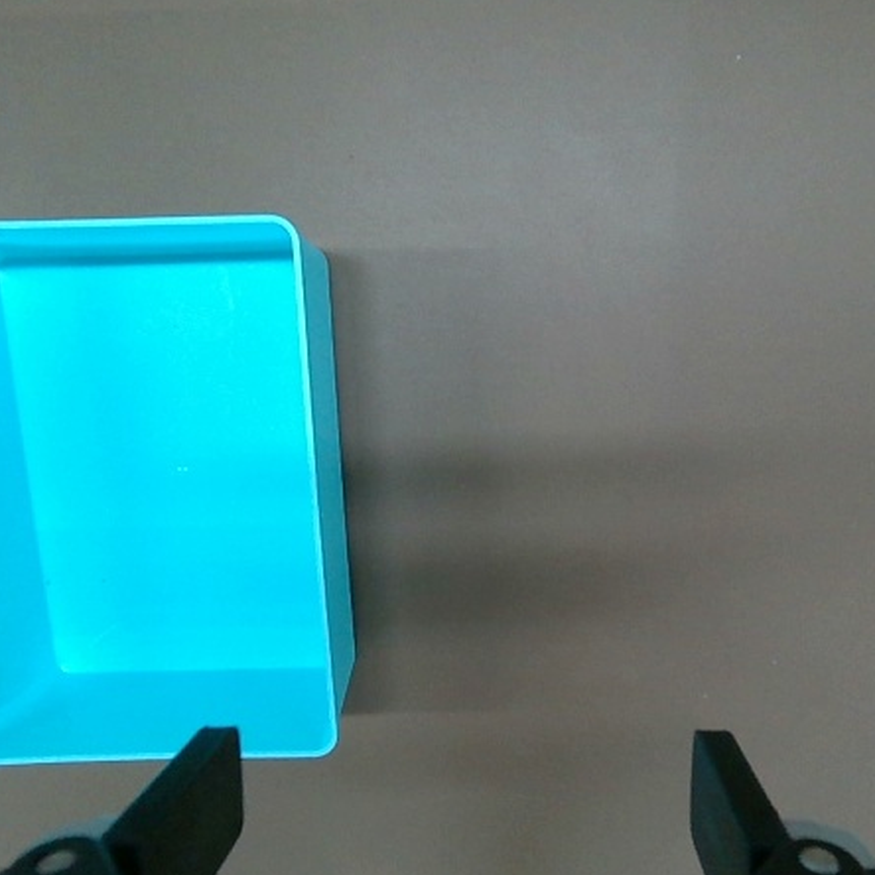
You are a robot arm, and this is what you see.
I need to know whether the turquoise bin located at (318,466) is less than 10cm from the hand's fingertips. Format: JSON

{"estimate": false}

